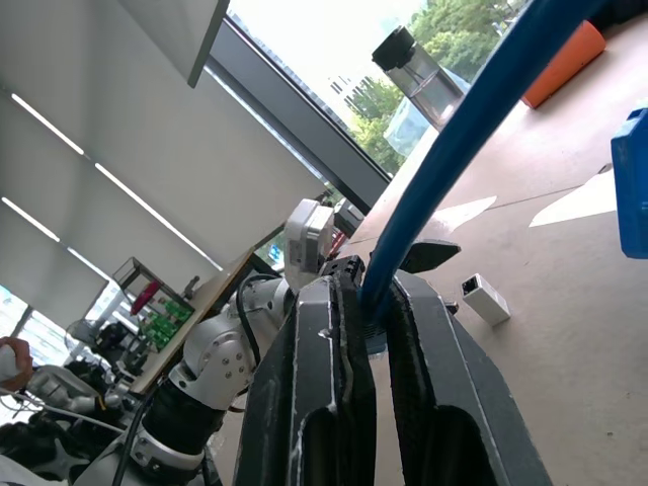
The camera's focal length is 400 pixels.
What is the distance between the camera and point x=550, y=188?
359 mm
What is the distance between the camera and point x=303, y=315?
74 mm
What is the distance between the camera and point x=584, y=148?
359 mm
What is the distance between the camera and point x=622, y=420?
184 mm
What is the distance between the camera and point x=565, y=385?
217 mm
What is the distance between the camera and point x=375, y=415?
63 mm
